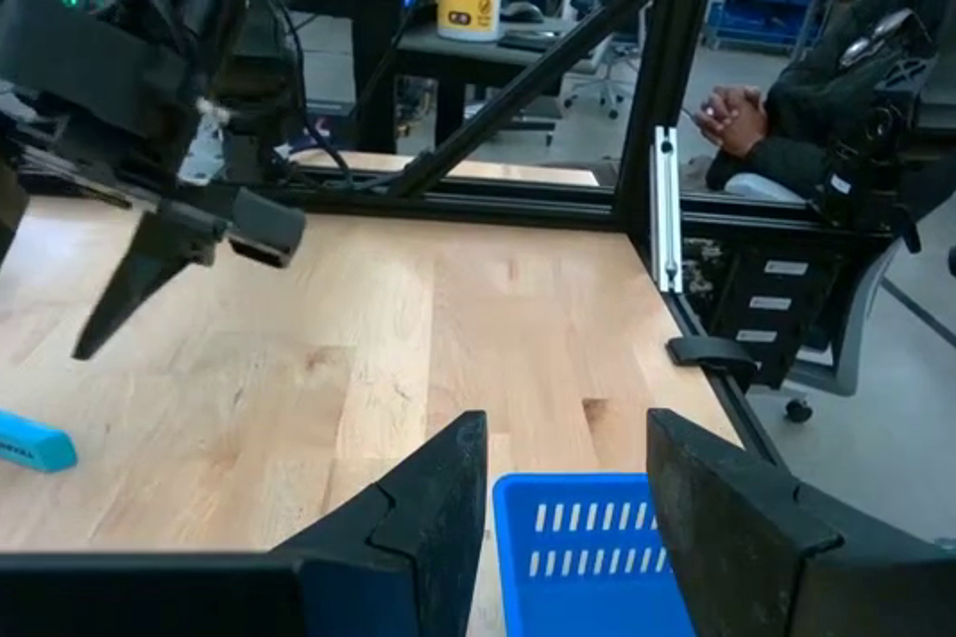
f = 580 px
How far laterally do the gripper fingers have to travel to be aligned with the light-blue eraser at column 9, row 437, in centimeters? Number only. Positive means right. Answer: -23.4
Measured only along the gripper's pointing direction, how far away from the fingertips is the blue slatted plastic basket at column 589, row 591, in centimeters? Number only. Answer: 9.6
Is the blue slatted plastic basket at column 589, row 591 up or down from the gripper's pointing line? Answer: down
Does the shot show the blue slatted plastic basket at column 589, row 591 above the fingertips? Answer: no
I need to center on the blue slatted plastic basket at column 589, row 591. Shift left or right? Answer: right
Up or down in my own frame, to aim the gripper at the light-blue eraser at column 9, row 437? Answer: down
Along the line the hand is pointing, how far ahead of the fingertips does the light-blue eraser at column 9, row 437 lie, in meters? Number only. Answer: 0.127
